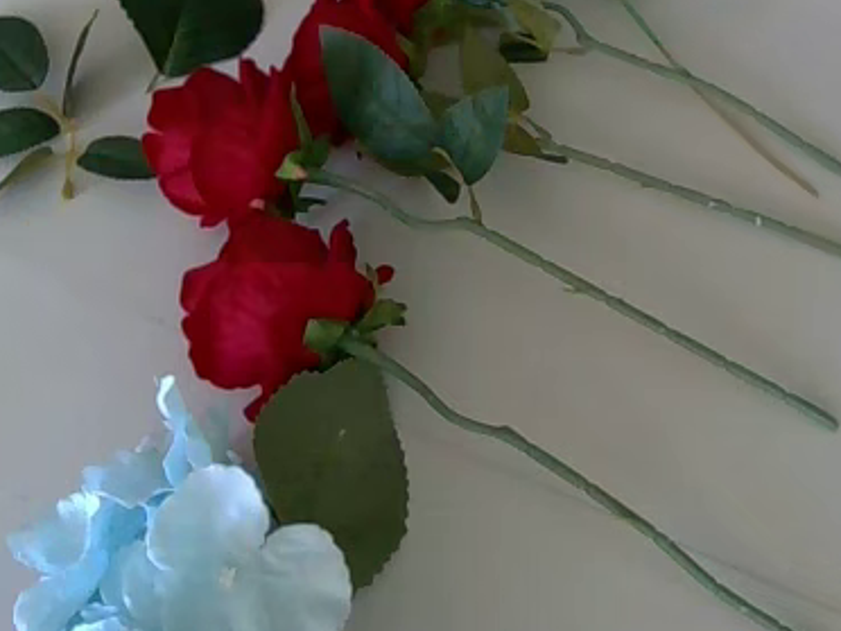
will need to grip the red rose at (209, 143), how wide is it
Answer:
6.6 cm
